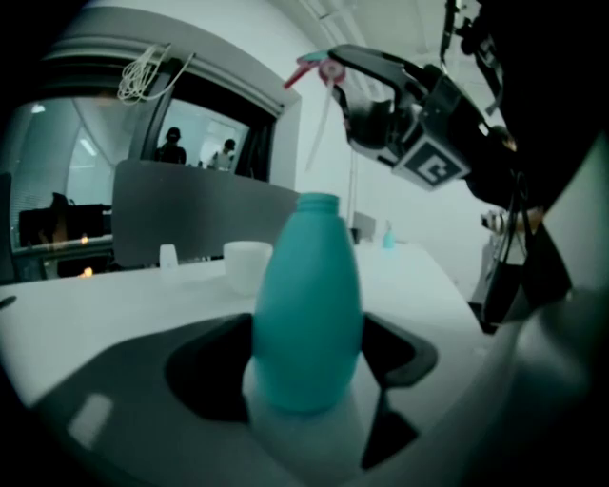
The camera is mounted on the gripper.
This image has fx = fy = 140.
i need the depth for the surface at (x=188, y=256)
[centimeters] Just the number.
31

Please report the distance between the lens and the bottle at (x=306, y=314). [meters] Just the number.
0.06

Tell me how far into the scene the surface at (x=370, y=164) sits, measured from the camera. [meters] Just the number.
1.74

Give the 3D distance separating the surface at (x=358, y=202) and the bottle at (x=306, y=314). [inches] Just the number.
74

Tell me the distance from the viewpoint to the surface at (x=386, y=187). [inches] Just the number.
64

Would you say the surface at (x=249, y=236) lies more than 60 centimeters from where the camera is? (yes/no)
no

